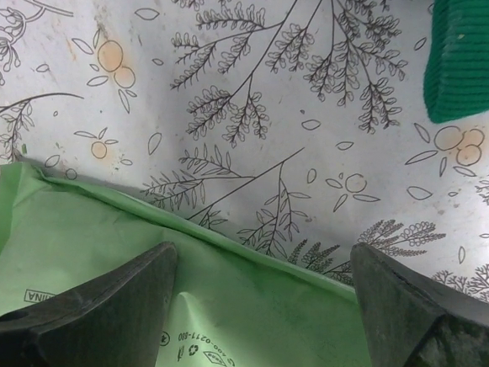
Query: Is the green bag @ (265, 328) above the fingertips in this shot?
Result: No.
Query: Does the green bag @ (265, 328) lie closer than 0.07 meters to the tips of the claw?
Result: Yes.
